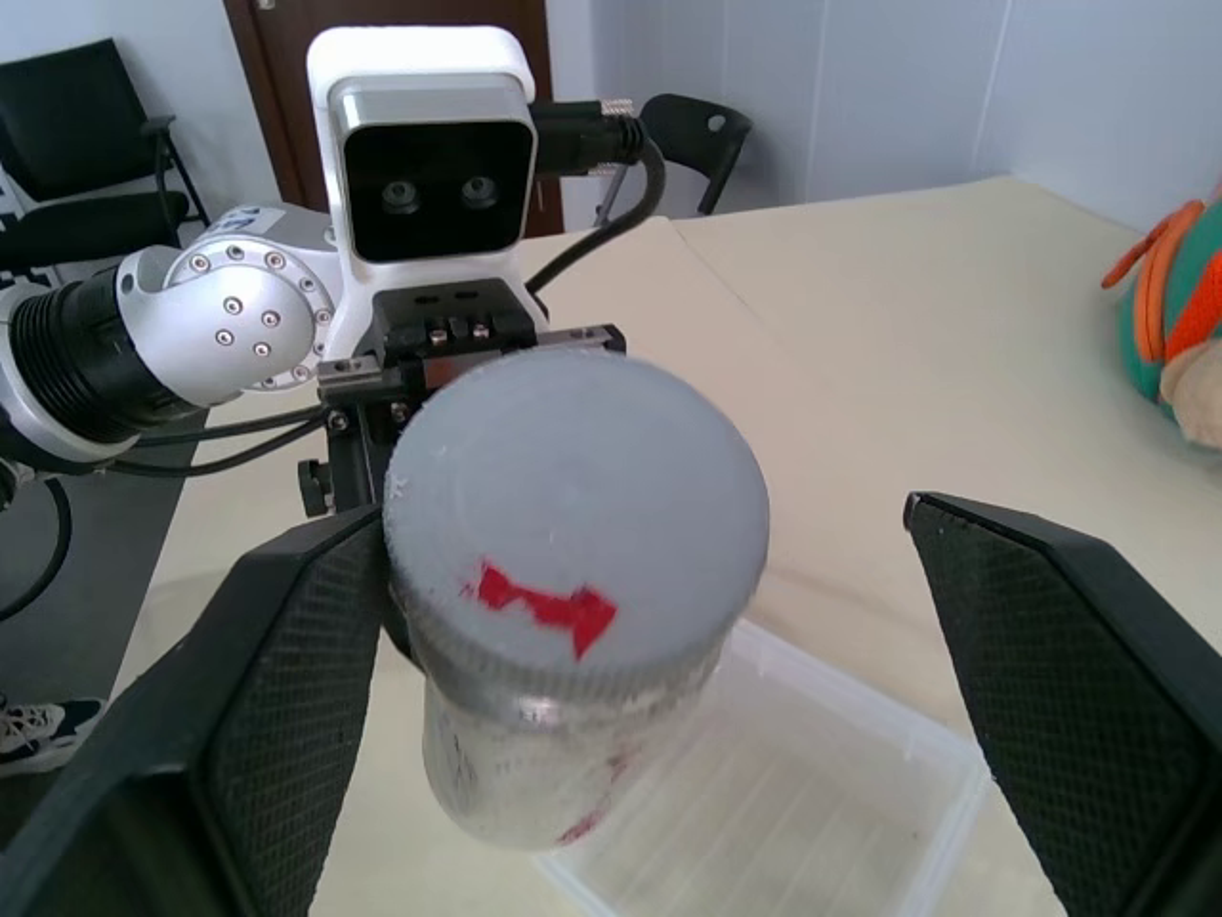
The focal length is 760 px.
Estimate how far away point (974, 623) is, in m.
0.086
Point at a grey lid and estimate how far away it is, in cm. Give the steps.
Position in the image: (575, 476)
Endpoints: (386, 523), (768, 523)
Span in the image = 768 - 386 = 382 px
Physical span ≈ 4.6 cm
Depth = focal length * physical span / span in the image = 760 * 4.6 / 382 = 9.2 cm
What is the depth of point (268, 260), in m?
0.246
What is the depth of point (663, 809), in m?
0.259
